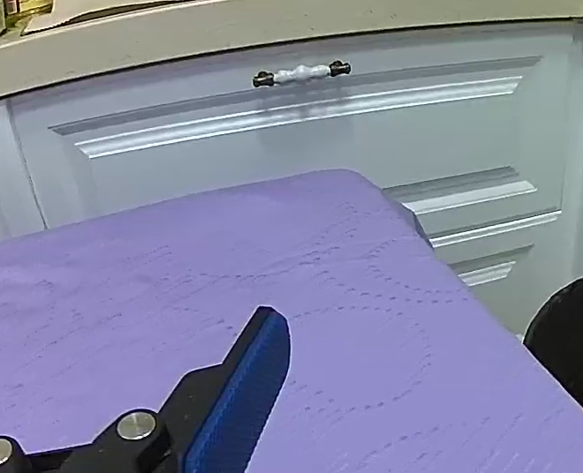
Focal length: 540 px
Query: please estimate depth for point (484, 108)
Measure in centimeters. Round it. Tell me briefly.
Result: That's 70 centimeters.
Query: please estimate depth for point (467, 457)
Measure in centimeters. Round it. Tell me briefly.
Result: That's 24 centimeters.
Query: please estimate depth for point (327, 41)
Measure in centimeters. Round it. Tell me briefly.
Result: That's 63 centimeters.
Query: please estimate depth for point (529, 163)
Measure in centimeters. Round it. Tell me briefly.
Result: That's 75 centimeters.
